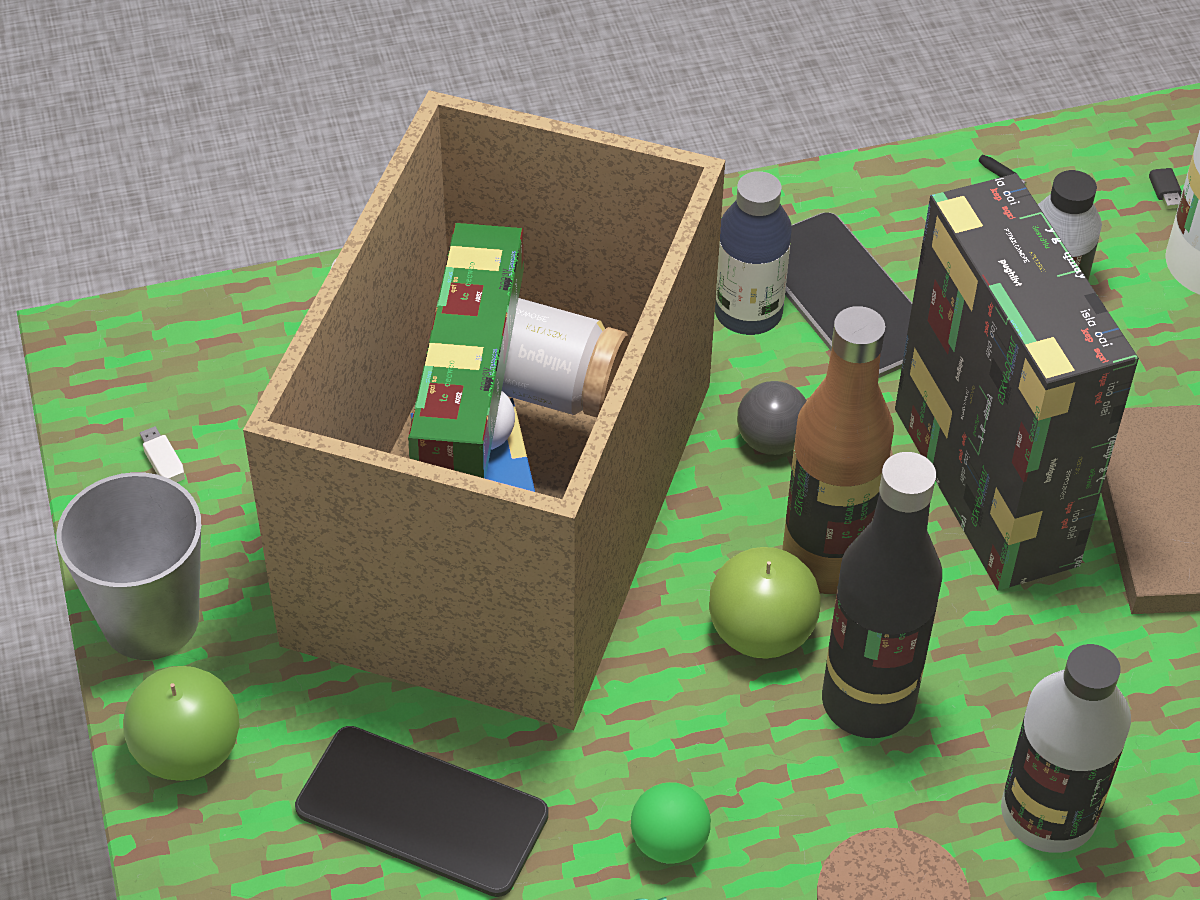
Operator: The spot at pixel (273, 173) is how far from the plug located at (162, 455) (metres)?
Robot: 1.17 meters
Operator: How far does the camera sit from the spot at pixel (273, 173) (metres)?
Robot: 2.74 meters
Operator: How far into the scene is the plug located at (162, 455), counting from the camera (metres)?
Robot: 1.62 meters
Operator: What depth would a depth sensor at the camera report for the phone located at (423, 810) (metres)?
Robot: 1.45 meters
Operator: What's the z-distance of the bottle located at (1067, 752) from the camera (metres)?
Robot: 1.36 meters
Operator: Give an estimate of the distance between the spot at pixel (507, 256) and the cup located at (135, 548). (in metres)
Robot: 0.31 meters
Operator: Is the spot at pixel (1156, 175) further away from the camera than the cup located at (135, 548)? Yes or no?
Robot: yes
